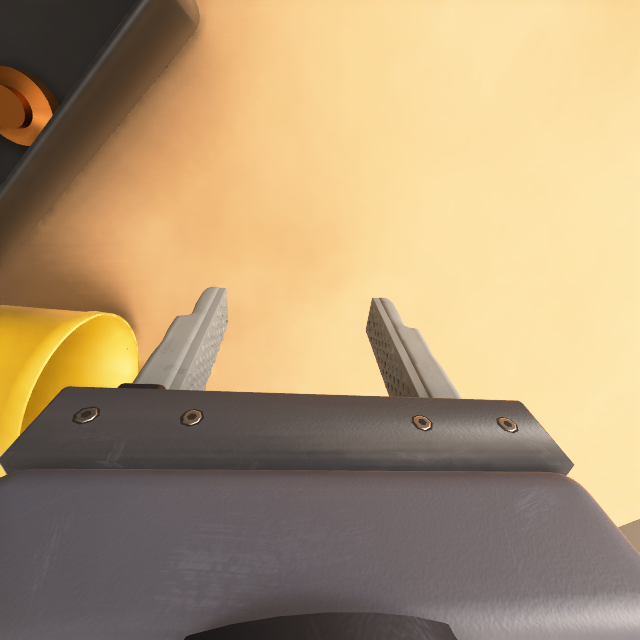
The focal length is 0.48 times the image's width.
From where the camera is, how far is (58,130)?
12.0 centimetres

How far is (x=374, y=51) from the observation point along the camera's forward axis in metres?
0.152

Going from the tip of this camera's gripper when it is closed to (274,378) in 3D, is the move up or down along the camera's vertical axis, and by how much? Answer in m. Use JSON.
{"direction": "down", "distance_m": 0.050}

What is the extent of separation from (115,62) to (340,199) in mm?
112

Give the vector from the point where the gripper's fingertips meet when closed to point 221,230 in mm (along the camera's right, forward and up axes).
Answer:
(-47, 25, 47)

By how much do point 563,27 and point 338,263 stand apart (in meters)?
0.154

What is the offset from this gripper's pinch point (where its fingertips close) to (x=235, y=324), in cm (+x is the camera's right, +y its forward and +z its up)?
(-4.8, 5.7, -0.8)

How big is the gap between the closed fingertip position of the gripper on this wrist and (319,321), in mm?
62

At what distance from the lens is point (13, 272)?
192 mm

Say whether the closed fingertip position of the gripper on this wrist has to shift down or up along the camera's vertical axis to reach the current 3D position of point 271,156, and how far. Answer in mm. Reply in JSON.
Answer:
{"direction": "up", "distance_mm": 82}

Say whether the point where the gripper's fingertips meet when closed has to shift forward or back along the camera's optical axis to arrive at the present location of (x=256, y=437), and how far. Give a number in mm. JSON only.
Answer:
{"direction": "back", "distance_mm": 98}

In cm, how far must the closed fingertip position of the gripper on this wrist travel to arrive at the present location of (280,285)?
5.1

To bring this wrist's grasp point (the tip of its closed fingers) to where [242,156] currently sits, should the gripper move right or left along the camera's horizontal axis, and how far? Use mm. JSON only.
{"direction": "left", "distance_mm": 31}

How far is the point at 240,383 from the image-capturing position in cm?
24.7

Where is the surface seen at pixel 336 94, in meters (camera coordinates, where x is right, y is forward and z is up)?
(0.008, 0.159, 0.111)

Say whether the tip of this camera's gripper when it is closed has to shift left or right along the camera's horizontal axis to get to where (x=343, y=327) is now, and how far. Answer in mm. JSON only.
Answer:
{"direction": "right", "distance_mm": 27}

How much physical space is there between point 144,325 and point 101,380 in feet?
0.181

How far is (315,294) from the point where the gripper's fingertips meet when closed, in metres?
0.052

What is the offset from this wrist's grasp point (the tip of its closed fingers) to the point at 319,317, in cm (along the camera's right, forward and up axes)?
(1.0, 5.9, -0.3)

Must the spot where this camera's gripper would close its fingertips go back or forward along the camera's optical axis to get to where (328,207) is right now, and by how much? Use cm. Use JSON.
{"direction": "forward", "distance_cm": 2.3}
